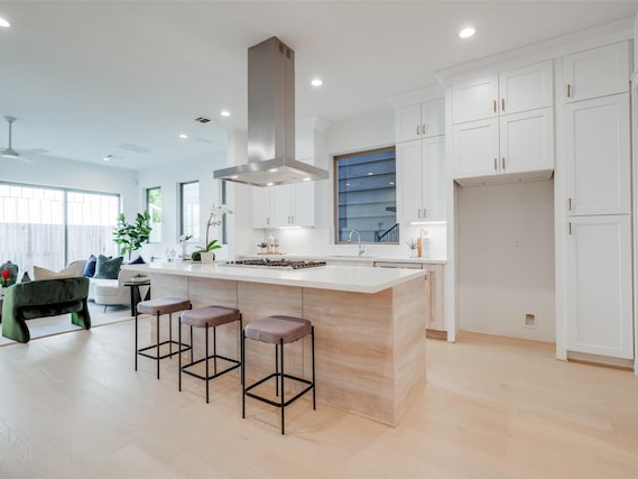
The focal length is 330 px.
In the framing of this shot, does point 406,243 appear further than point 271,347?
Yes

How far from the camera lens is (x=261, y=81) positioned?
118 inches

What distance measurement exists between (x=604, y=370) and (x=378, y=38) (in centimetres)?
354

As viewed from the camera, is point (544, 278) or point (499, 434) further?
point (544, 278)

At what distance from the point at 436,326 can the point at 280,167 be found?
8.18 ft

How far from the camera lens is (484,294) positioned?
4021 mm

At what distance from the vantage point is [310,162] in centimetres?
495

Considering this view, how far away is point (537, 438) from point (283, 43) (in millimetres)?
3516

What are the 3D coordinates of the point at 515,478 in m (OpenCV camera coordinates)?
(0.95, 1.16, 1.62)

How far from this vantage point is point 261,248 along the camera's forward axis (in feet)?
18.4

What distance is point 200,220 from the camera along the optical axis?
280 inches

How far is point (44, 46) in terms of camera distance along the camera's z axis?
9.95ft

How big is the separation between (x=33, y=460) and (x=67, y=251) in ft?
22.5

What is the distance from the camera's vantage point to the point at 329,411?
2.25m

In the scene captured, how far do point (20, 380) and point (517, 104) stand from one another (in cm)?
515

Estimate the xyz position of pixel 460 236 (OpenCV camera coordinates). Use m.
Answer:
(1.77, -0.04, 4.17)

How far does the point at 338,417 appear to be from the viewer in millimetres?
2171

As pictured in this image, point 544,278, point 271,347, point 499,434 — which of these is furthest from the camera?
point 544,278

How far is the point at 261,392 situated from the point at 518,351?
8.55 feet

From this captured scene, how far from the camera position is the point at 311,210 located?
5.01 metres

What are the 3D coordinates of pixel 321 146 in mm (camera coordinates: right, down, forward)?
(36, -1427, 5098)

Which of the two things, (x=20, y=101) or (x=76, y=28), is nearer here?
(x=76, y=28)

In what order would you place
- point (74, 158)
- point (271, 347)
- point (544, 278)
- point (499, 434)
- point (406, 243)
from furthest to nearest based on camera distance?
point (74, 158) > point (406, 243) > point (544, 278) > point (271, 347) > point (499, 434)
